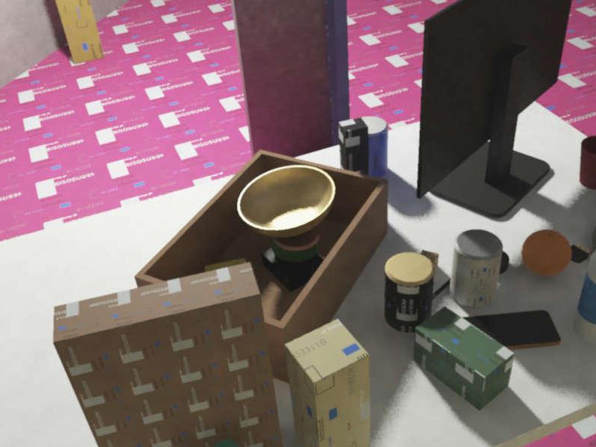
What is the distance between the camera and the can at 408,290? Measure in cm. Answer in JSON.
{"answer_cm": 102}
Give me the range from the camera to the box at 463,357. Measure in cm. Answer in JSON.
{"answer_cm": 95}
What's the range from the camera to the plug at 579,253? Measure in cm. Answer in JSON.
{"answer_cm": 118}
